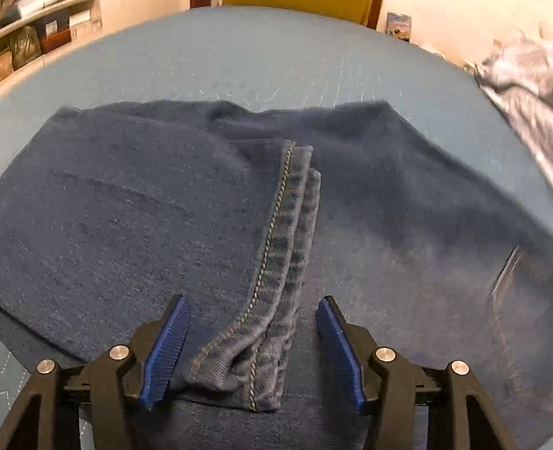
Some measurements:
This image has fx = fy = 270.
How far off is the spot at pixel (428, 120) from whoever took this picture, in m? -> 0.326
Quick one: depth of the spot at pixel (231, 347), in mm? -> 101
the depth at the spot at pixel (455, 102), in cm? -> 44.3
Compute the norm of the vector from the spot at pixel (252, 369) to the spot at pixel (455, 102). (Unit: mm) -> 628
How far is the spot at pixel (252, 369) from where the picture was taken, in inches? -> 3.9
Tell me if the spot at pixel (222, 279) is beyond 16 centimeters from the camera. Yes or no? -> no
